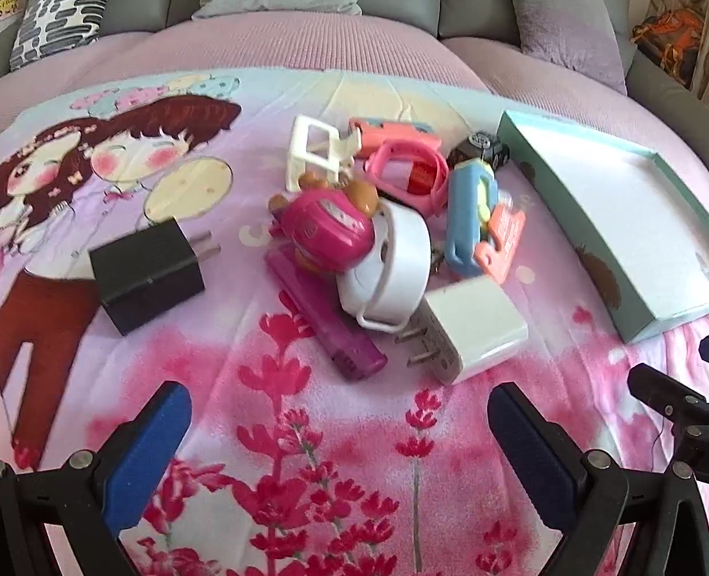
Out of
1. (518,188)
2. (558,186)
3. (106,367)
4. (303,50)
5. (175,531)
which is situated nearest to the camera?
(175,531)

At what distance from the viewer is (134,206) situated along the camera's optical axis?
198 mm

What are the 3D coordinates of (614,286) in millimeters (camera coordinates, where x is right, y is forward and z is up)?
(166, 179, 1)

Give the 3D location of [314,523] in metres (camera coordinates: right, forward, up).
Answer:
(-0.013, 0.106, -0.086)

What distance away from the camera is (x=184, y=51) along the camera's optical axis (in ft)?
1.403

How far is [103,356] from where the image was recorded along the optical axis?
13.4cm

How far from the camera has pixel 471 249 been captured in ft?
0.559

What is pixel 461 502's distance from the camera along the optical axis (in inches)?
4.57

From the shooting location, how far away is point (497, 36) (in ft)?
2.428

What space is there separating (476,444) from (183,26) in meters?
0.876

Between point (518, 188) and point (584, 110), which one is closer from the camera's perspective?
point (518, 188)

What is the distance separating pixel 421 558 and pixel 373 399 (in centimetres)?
7.0

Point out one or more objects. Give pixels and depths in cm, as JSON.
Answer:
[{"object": "purple lighter", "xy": [328, 326], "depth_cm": 15.5}, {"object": "printed blanket", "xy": [282, 435], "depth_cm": 12.9}, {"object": "white charger", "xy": [476, 329], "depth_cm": 14.4}, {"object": "pink bear toy", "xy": [328, 229], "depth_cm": 13.6}, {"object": "blue toy", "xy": [465, 218], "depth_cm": 17.6}, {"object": "black charger", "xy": [148, 275], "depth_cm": 13.7}]

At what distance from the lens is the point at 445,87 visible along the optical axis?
373 mm

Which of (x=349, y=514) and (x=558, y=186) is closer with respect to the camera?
(x=349, y=514)

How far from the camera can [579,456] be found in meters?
0.065

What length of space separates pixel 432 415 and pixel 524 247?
13.6 centimetres

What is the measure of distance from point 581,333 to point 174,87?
0.439 metres
